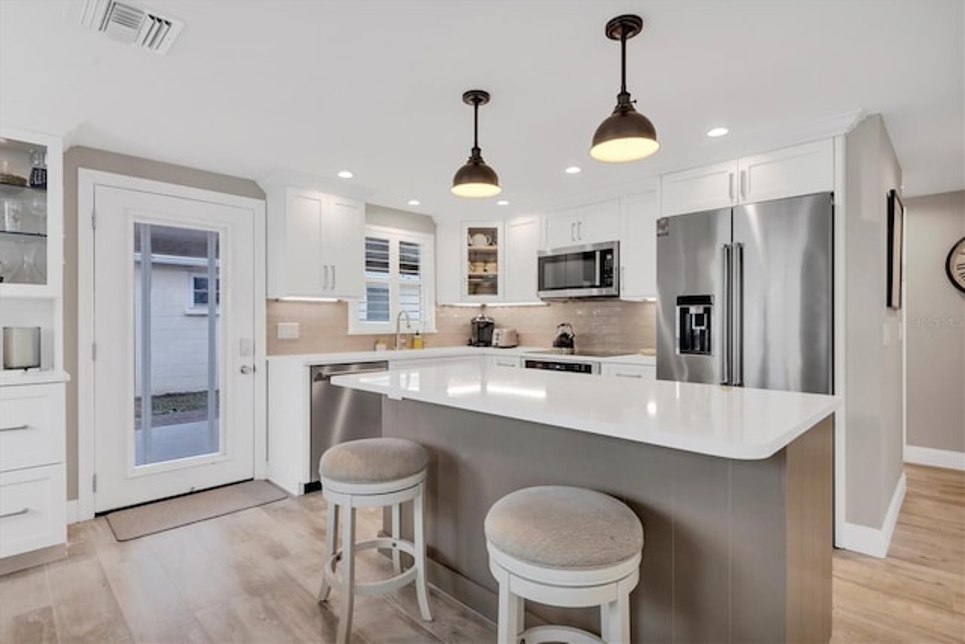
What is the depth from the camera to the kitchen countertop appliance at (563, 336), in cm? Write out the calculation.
Edge pixels: (564, 322), (564, 353)
True size parallel to the image plane: about 30.5 cm
Apparent size = 353 - 322 = 31 px
Focal length: about 500 px
Depth = focal length * true size / apparent size = 500 * 30.5 / 31 = 491.9 cm
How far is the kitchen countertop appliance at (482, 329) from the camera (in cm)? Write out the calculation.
Edge pixels: (484, 311), (484, 347)
True size parallel to the image plane: about 39.1 cm
Apparent size = 347 - 311 = 36 px
Depth = focal length * true size / apparent size = 500 * 39.1 / 36 = 543.1 cm
